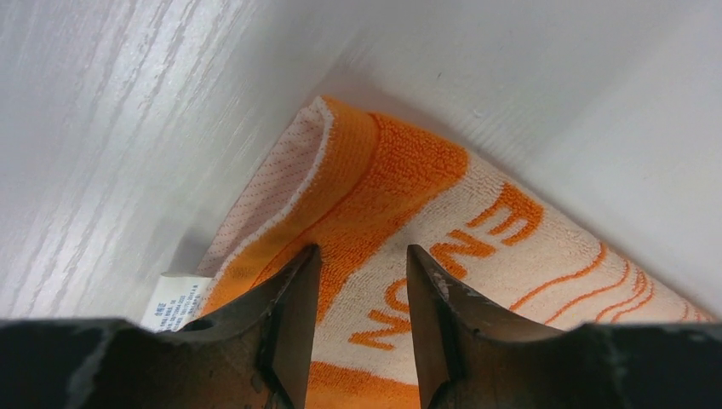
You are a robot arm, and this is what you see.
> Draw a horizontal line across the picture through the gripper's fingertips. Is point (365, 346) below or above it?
below
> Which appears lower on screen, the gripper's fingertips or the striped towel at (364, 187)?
the gripper's fingertips
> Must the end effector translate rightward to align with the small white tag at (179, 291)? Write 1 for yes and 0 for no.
0
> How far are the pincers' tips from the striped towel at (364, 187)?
3.6 cm
